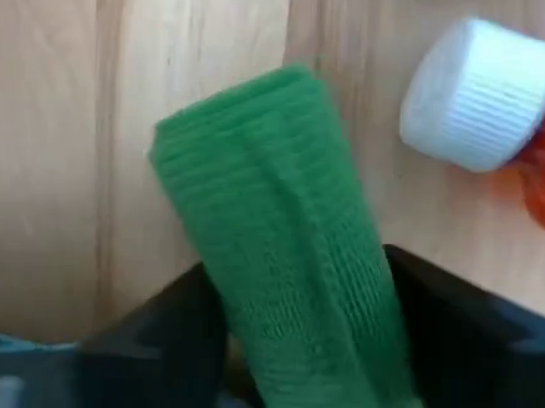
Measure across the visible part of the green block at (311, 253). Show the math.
Real span: about 3.3 cm
Edge pixels: (220, 292), (374, 228)
Span in the image = sqrt((374 - 220)^2 + (292 - 228)^2) = 167 px
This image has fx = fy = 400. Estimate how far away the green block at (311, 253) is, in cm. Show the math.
Depth = focal length * real span / span in the image = 400 * 3.3 / 167 = 7.9 cm
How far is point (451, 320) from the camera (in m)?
0.072
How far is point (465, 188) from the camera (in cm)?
11.9
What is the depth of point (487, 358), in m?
0.062
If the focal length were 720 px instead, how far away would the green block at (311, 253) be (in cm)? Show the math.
Depth = focal length * real span / span in the image = 720 * 3.3 / 167 = 14.2 cm
